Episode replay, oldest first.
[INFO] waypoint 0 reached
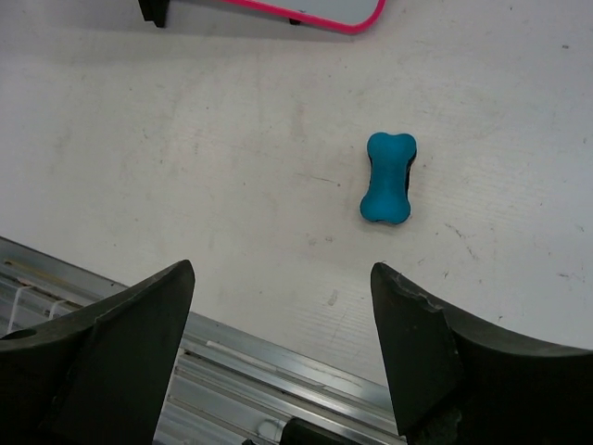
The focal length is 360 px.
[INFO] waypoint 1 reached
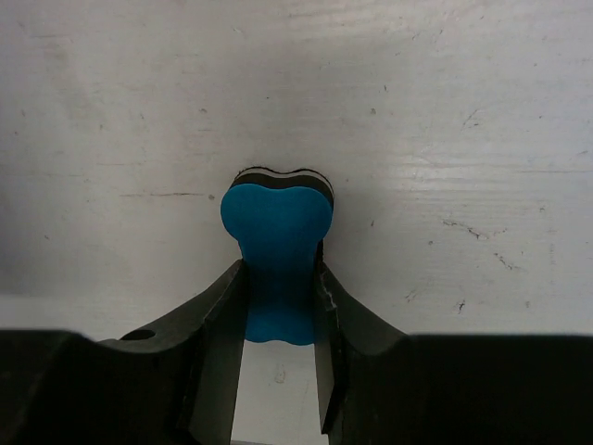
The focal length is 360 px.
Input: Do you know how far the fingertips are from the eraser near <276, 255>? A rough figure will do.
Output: 2 cm.
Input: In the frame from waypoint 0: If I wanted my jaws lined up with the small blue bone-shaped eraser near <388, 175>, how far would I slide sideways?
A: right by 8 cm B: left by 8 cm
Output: A
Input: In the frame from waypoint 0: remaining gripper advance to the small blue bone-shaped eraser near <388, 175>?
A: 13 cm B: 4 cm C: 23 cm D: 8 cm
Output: A
